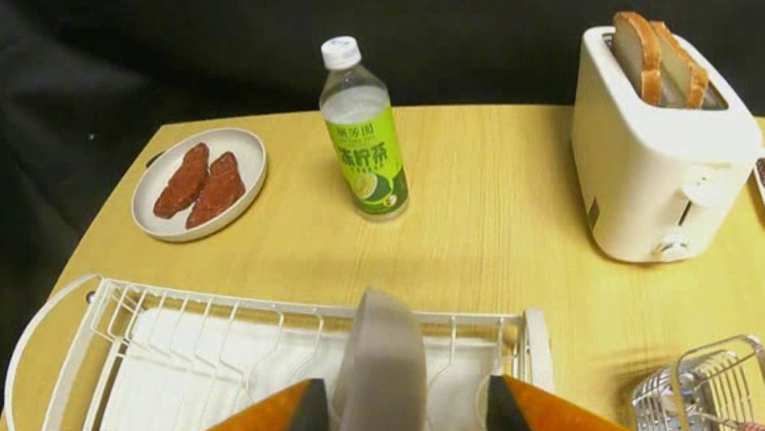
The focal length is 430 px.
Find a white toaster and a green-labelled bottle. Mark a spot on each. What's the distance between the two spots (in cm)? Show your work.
White toaster: at (658, 160), depth: about 26.4 cm
Green-labelled bottle: at (364, 138), depth: about 35.5 cm
Difference in the image plane: about 21.3 cm
Depth difference = 35.5 - 26.4 = 9.1 cm
Straight-line distance = sqrt(difference in the image plane^2 + depth difference^2) = sqrt(21.3^2 + 9.1^2) = 23.2 cm
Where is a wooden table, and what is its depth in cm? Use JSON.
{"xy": [501, 246], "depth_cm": 41.0}
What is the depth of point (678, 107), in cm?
28.7
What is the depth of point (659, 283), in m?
0.35
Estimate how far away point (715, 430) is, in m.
0.22
